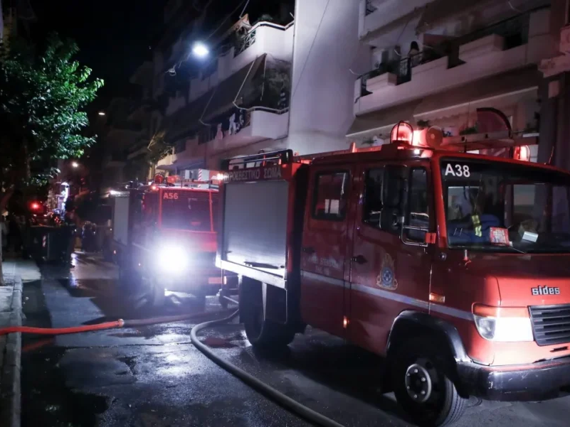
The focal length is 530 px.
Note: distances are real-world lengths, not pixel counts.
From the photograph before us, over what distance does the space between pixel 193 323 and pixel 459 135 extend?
6.90 m

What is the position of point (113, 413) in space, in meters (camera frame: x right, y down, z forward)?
(-1.57, 1.85, 5.01)

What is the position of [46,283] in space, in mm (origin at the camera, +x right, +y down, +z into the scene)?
(-5706, 1693, 13171)

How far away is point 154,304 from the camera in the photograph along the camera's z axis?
10036 millimetres

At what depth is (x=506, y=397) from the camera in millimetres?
3939

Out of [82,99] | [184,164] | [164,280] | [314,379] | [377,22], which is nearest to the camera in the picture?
[314,379]

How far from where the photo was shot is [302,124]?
18.4m

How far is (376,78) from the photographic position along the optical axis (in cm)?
1455

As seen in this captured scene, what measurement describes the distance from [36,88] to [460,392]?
10.2 meters

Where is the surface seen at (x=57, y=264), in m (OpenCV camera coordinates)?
(-7.06, 1.60, 17.08)

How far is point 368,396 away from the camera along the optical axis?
5515mm

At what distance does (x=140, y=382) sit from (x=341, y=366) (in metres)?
2.38

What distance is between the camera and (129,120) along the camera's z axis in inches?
1524

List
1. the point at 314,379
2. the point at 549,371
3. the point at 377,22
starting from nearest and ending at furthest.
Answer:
the point at 549,371 < the point at 314,379 < the point at 377,22

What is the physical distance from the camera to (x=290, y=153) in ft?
20.6

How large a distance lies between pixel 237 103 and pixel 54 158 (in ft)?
31.0

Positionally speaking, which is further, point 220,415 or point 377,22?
point 377,22

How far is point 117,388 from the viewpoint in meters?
5.69

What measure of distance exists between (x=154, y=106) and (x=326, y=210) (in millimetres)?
30953

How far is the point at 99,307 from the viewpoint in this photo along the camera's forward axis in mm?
10131

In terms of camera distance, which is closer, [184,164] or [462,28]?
[462,28]

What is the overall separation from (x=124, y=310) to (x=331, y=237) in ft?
18.8
